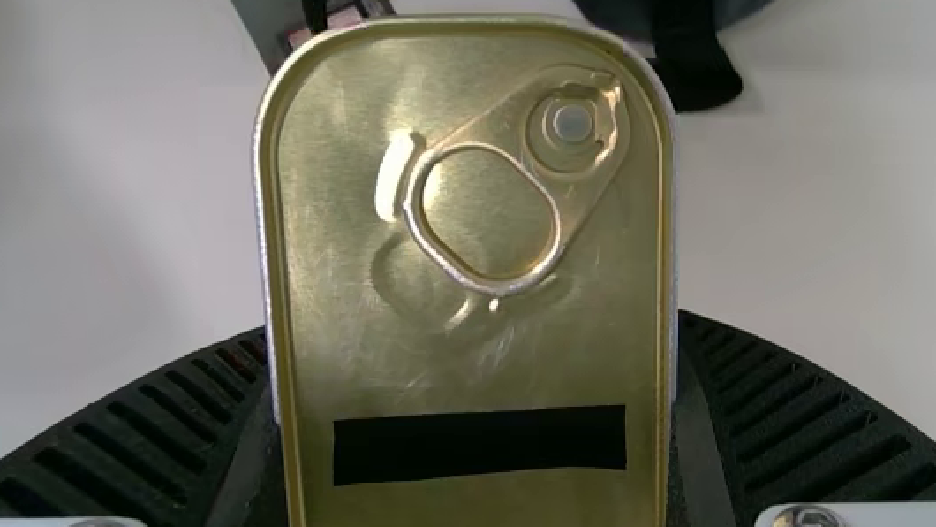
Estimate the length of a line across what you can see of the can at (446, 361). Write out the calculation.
Actual span ≈ 5.4 cm
Edge pixels: (273, 363), (672, 359)
Span in the image = √((672 − 273)² + (363 − 359)²) = 399 px
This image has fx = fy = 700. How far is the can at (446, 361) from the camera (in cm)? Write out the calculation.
Depth = focal length × actual span / span in the image = 700 × 5.4 / 399 = 9.5 cm
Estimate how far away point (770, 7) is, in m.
0.310
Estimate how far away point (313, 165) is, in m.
0.090
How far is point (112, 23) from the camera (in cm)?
28.7
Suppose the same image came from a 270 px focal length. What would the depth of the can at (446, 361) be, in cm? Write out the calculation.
Depth = focal length × actual span / span in the image = 270 × 5.4 / 399 = 3.7 cm
